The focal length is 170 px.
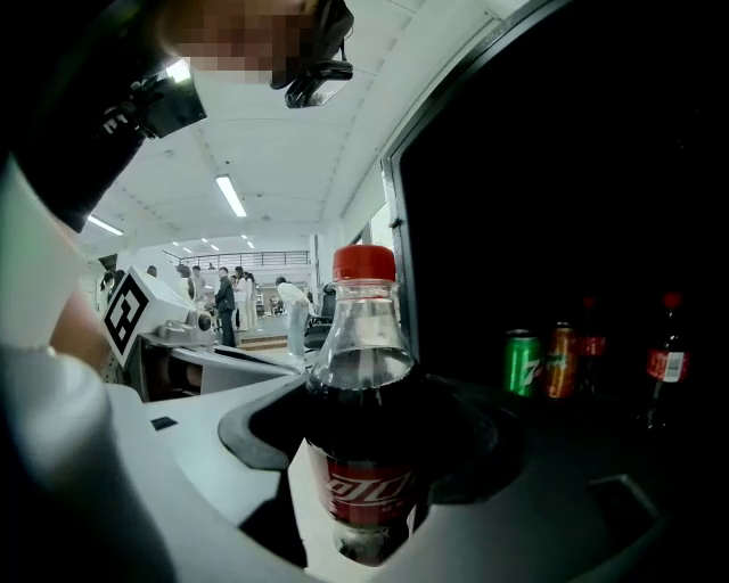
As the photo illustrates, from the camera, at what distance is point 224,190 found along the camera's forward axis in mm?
1794

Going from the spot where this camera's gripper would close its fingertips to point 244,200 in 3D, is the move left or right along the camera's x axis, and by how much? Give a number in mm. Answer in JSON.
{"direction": "left", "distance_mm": 2245}

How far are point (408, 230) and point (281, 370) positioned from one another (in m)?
0.177

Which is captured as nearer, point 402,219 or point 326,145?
point 402,219

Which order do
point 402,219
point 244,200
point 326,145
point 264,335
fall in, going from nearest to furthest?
point 402,219 → point 326,145 → point 244,200 → point 264,335

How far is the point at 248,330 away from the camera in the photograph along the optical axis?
139.28 inches

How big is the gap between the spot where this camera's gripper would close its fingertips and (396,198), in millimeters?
184

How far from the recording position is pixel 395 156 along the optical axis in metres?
0.178

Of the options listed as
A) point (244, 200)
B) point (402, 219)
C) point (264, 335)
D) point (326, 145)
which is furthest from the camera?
point (264, 335)

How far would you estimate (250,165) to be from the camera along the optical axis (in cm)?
183.5

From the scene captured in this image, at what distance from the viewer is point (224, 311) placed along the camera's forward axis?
2.794m

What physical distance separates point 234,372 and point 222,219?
4.273 metres

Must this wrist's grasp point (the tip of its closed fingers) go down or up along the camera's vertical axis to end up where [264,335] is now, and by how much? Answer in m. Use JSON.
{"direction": "down", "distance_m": 0.898}

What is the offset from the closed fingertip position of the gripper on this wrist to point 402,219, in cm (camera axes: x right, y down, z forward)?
(4.6, -13.3, 7.2)

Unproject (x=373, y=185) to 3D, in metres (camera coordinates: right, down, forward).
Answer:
(0.072, -1.328, 1.940)

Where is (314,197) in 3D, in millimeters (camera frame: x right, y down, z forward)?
(-991, -1788, 2955)

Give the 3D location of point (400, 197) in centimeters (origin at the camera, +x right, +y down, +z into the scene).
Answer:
(3.8, -10.7, 17.9)

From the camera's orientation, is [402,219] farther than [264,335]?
No

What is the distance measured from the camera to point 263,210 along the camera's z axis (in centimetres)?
297.5

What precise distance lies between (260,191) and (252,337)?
2870 mm

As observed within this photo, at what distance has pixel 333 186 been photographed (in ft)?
8.704

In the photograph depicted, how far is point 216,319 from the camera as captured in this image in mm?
2873

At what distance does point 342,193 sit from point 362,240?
90.4 cm

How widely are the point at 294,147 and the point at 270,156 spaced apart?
0.370 metres

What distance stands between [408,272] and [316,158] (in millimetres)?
2748

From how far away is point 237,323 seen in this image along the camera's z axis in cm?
348.0
